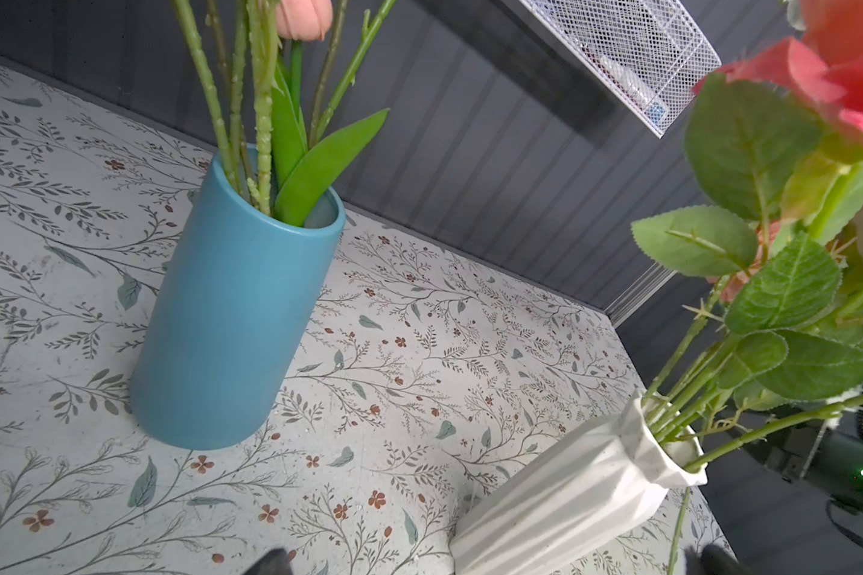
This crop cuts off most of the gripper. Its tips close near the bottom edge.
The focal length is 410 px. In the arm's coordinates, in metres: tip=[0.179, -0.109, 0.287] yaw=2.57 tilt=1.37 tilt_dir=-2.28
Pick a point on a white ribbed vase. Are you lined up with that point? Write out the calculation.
White ribbed vase: at (571, 508)
Spot straight below the gripper: below the picture
Offset right in the picture ≈ 0.156 m
Offset up in the picture ≈ 0.114 m
Picture right, in the arm's axes = (cos(yaw), sin(yaw)) = (cos(2.57), sin(2.57)) = (-0.841, 0.541)
Picture up, in the arm's axes = (-sin(yaw), cos(yaw)) = (-0.541, -0.841)
Move = offset right × picture right + offset up × picture up = 0.156 × (-0.841, 0.541) + 0.114 × (-0.541, -0.841) = (-0.193, -0.011) m
New position = tip + move = (0.179, -0.109) + (-0.193, -0.011) = (-0.014, -0.120) m
Length of the move = √((-0.193)² + (-0.011)²) = 0.193 m
Lined up (within 0.02 m)? 0.193 ≥ 0.02, so no
